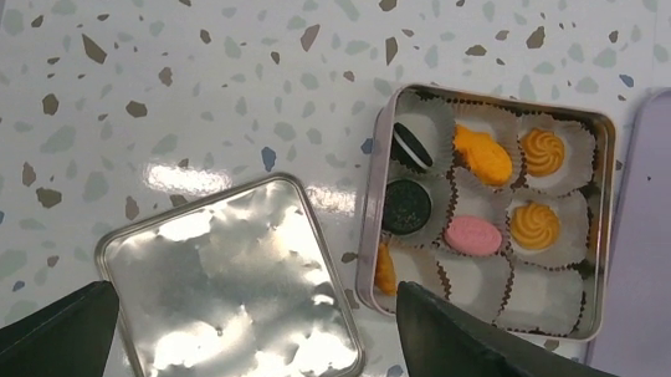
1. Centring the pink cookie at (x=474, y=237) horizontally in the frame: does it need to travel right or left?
Left.
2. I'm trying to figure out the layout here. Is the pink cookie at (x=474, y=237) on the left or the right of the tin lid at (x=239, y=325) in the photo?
Right.
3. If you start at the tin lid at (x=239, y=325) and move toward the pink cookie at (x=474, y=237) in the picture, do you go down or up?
Up.
